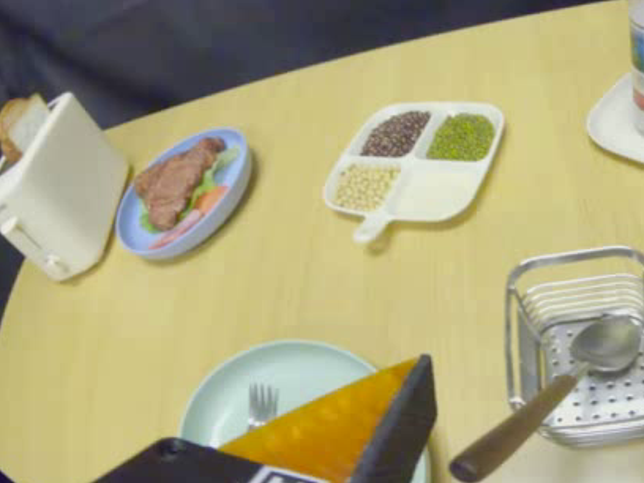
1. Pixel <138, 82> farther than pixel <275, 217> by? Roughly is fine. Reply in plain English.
Pixel <138, 82> is more remote from the camera than pixel <275, 217> by 416 millimeters.
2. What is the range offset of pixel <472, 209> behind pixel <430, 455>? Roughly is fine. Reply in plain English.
From the viewpoint, pixel <472, 209> is farther than pixel <430, 455> by approximately 116 millimeters.
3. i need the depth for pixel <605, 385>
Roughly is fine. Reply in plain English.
In camera coordinates, pixel <605, 385> has a depth of 247 millimeters.
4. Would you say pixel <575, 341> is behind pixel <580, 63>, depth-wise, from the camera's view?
no
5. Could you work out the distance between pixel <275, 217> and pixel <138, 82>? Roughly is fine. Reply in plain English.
The distance of pixel <275, 217> from pixel <138, 82> is about 618 millimeters.
